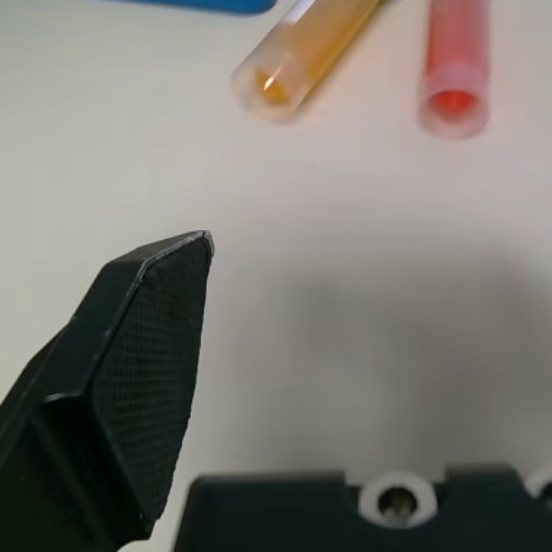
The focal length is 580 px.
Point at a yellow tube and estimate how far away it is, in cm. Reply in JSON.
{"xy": [321, 24], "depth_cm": 23.3}
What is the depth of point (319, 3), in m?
0.24
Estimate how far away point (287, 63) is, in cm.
22.2
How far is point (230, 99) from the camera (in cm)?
22.6
